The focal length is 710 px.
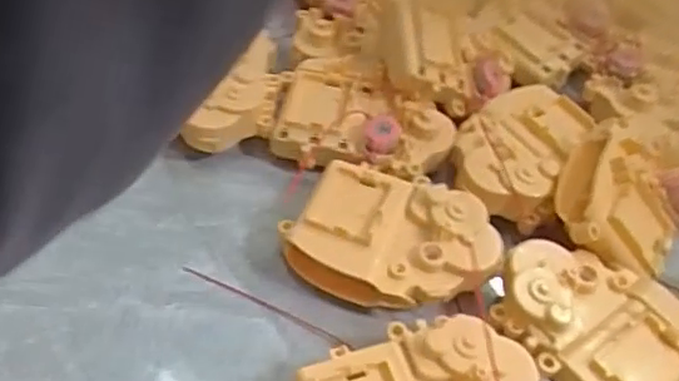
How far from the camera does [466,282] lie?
1.115 ft

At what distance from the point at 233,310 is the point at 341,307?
53 mm

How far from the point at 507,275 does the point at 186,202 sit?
6.89 inches

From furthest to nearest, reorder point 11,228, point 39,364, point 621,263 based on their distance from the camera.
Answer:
point 621,263 > point 39,364 > point 11,228

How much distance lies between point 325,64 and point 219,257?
0.132 m

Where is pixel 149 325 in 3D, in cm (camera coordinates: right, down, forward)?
(-9.0, 6.4, 33.7)

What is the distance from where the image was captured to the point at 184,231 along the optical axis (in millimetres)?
373

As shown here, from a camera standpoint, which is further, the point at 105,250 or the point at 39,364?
the point at 105,250

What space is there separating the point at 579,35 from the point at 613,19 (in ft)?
0.115

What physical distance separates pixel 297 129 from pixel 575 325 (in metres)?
0.175

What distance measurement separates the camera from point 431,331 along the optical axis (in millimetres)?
307

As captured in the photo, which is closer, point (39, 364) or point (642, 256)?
point (39, 364)

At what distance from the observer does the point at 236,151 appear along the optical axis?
411 millimetres

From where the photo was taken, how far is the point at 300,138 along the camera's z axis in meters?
0.392

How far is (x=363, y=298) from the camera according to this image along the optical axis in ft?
1.123

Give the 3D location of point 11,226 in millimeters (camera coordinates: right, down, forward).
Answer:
(-41, 4, 89)

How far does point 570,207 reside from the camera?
356 millimetres

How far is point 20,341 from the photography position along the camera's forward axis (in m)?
0.325

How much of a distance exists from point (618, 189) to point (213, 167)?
0.218 m

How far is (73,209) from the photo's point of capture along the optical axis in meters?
0.094

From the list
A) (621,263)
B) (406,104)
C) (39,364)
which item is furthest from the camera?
(406,104)

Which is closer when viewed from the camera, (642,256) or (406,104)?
(642,256)

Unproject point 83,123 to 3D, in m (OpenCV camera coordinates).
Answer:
(-0.031, -0.008, 0.085)
